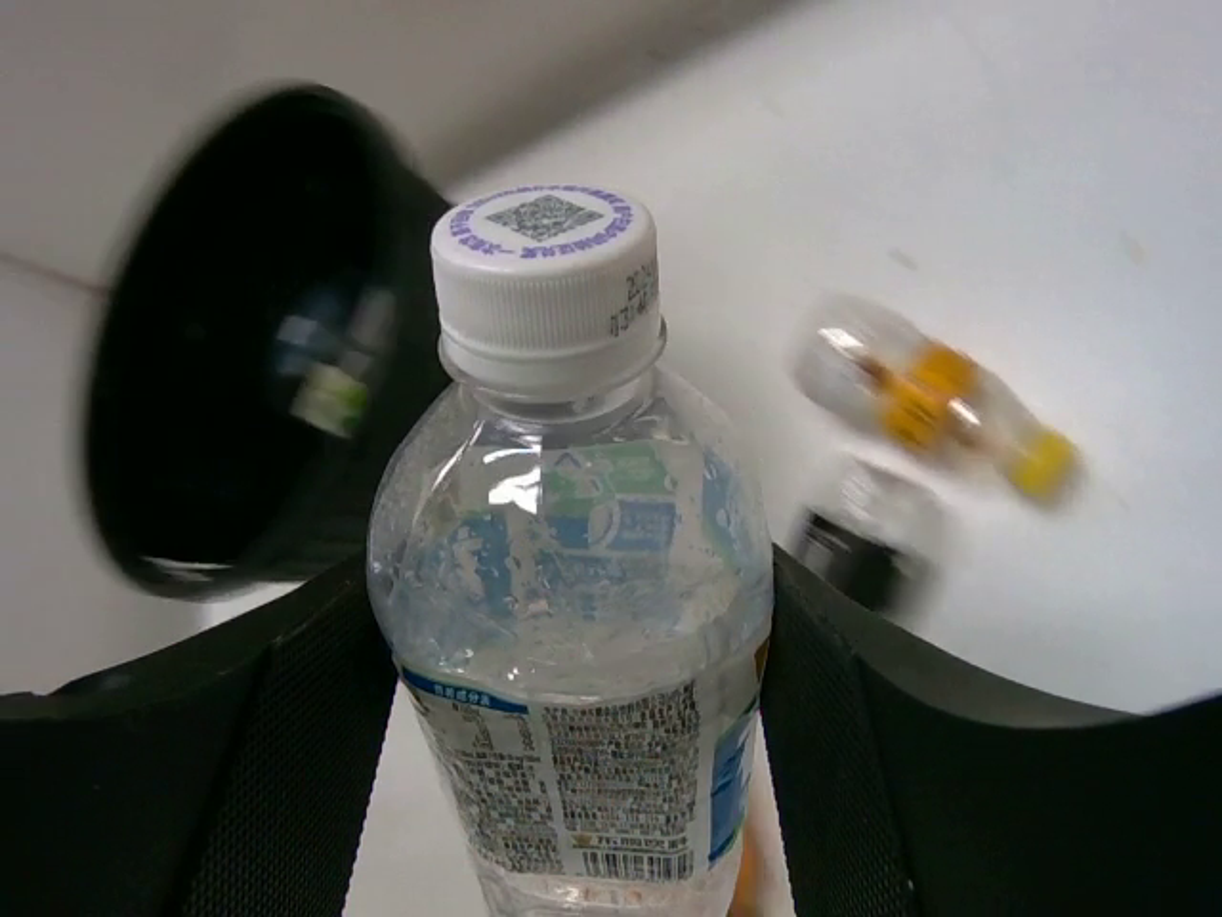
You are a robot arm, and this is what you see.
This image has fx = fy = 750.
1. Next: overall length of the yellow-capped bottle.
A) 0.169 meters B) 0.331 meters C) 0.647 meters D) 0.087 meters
A
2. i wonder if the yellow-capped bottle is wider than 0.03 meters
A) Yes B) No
A
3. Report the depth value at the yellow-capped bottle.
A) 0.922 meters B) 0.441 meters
B
